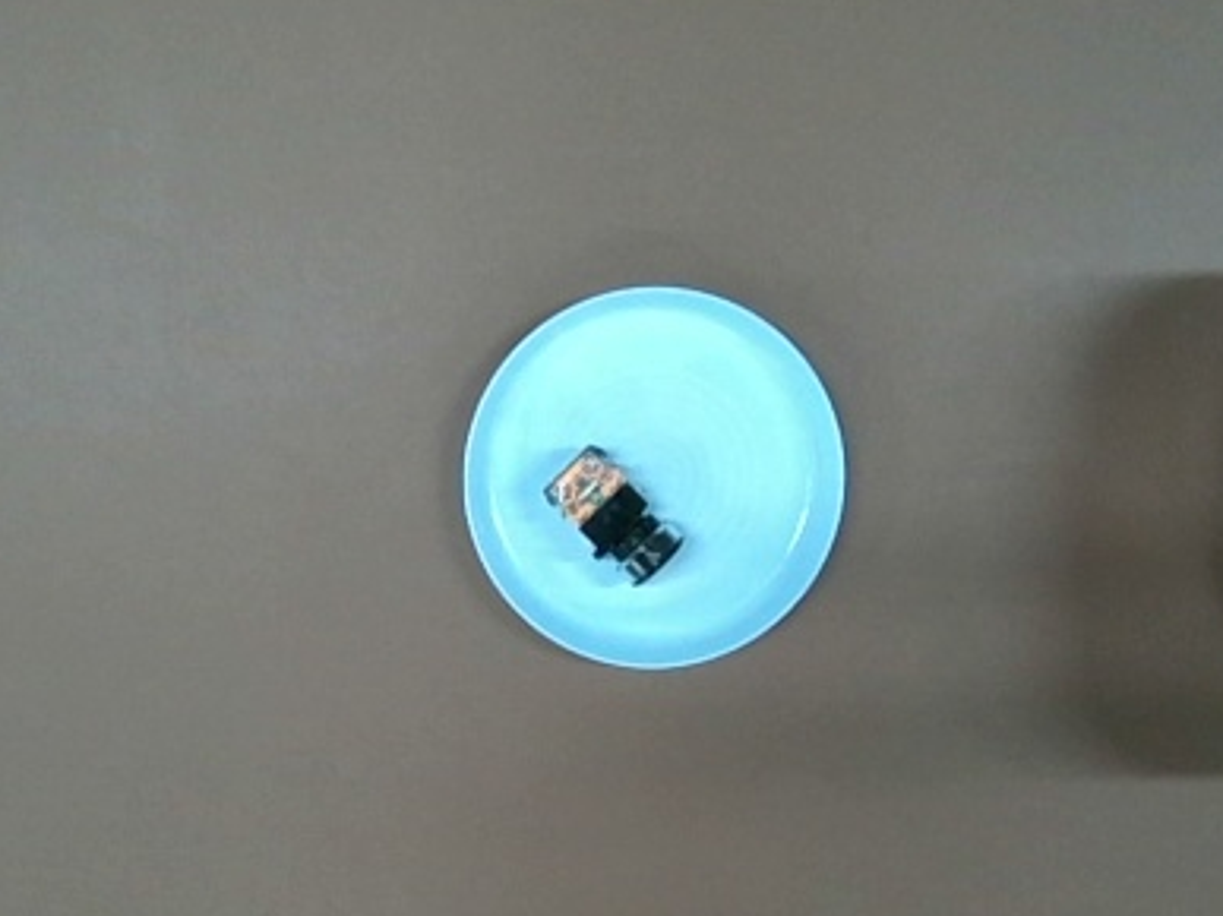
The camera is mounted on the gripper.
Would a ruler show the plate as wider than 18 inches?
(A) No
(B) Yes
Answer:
A
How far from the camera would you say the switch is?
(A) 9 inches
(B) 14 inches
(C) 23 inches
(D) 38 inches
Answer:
C
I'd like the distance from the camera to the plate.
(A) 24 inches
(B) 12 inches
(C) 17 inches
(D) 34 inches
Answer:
A
